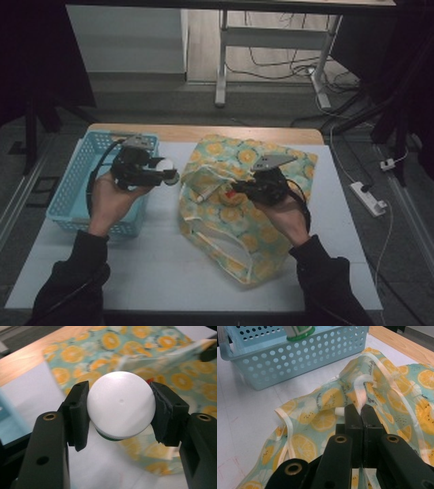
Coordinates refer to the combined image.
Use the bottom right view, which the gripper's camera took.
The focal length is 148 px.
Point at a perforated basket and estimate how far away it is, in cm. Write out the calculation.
Position in the image: (302, 359)
Edge pixels: (222, 358), (344, 358)
Size in pixels = 344 - 222 = 122 px
Actual size ≈ 23.0 cm
Distance = focal length * actual size / size in pixels = 148 * 23.0 / 122 = 27.9 cm
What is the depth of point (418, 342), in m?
1.557
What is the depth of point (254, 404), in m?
0.276
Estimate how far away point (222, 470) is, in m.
0.205
